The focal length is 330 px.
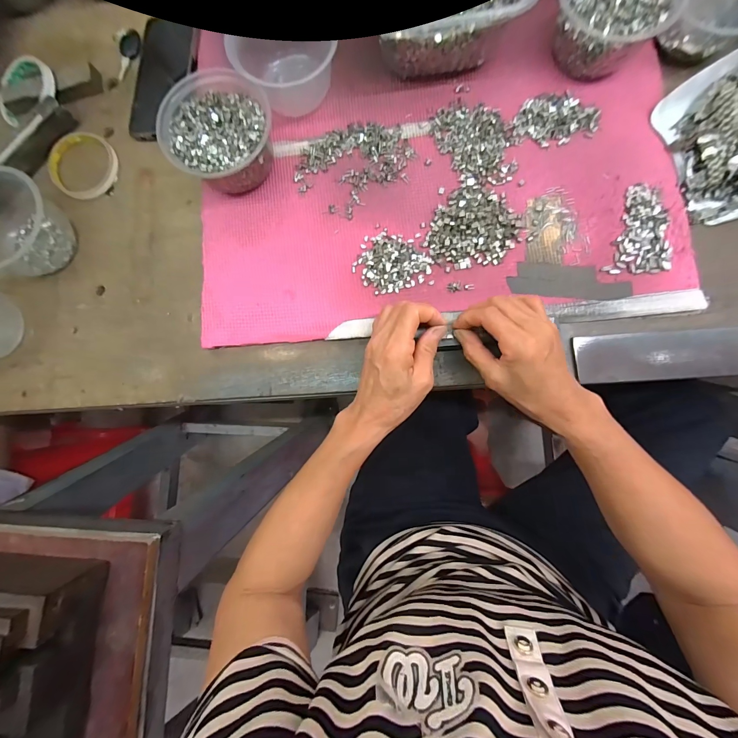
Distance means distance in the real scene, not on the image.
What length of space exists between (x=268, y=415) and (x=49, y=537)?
0.770 meters

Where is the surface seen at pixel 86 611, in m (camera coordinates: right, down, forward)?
(-0.315, 0.271, 0.371)

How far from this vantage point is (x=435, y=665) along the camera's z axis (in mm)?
222

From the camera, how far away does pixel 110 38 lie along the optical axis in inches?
17.36

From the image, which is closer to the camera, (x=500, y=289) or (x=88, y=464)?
(x=500, y=289)

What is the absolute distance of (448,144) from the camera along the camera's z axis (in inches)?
14.66

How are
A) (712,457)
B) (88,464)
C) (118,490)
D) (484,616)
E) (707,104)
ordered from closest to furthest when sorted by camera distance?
(484,616), (707,104), (712,457), (88,464), (118,490)

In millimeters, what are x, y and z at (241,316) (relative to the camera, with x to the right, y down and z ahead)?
(-143, -59, 372)

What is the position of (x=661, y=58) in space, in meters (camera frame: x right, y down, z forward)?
(0.322, -0.343, 0.367)

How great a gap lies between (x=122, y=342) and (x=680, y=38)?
70.1 centimetres

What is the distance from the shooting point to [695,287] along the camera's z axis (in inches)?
13.22

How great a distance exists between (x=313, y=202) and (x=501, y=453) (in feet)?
2.973

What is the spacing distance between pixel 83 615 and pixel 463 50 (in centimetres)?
73.2

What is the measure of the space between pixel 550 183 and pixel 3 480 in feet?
3.322

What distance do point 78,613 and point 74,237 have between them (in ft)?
1.418

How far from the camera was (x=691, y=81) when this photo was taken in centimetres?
34.4

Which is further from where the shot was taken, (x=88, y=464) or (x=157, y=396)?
(x=88, y=464)

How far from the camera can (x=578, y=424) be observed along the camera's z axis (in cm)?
28.0

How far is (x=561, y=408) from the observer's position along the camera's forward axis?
0.281m

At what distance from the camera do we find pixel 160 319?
391 mm

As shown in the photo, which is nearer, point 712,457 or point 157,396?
point 157,396

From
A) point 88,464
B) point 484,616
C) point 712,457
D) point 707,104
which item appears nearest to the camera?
point 484,616

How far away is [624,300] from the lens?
1.122 feet
